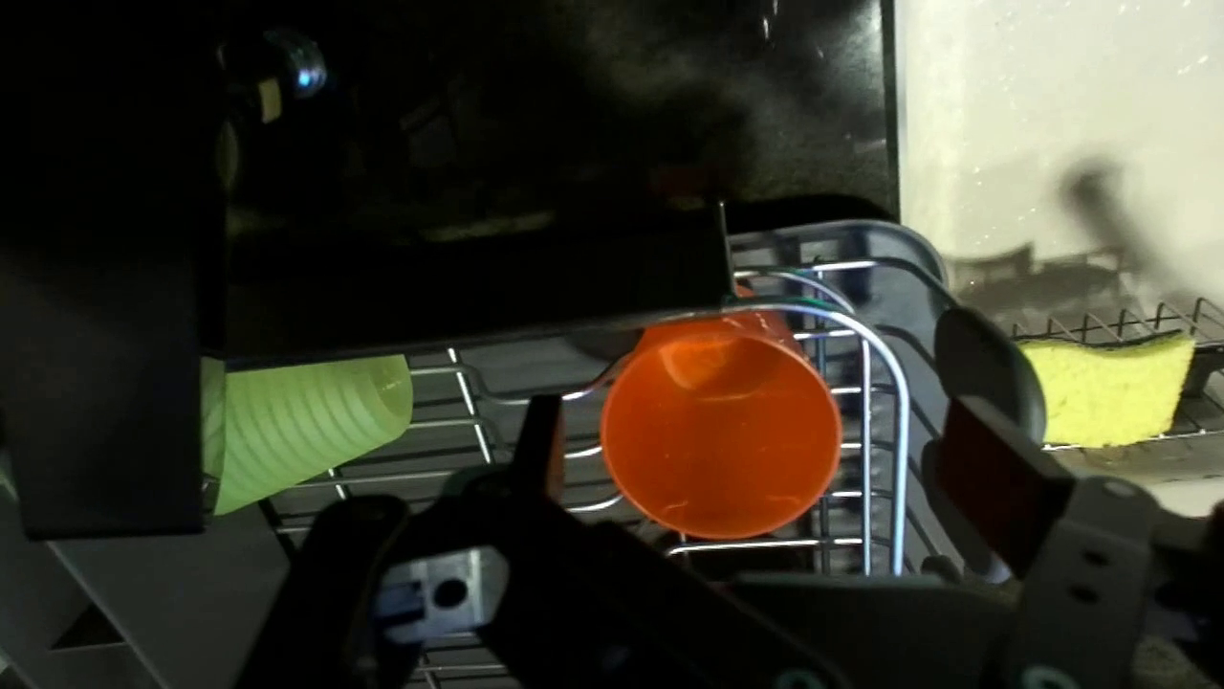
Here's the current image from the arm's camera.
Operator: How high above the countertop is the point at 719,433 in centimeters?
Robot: Its height is 8.2 cm.
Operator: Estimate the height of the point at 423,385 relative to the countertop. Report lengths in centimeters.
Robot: It's 4.5 cm up.
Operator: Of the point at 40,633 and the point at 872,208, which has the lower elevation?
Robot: It's the point at 872,208.
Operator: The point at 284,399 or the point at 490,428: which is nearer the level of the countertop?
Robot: The point at 490,428 is lower.
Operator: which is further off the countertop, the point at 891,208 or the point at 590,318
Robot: It's the point at 590,318.
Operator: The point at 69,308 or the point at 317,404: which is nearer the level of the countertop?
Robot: It's the point at 317,404.
